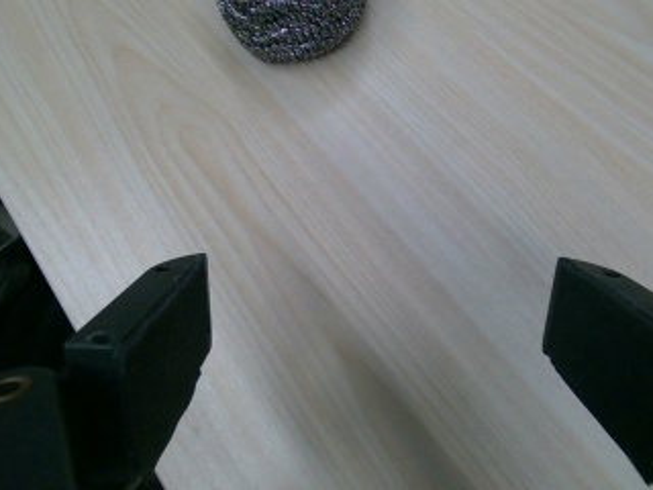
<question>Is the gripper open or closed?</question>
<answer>The gripper is open.</answer>
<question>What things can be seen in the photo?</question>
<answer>A dark grey steel wool scrubber, a light wood-grain surface and the black gripper fingers are in view.</answer>
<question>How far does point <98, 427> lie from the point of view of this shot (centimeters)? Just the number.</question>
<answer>6.2</answer>
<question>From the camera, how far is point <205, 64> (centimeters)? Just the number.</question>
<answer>17.8</answer>
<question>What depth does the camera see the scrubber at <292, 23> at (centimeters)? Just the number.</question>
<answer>15.7</answer>
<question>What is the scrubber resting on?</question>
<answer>The scrubber is on a light wood-grain surface.</answer>
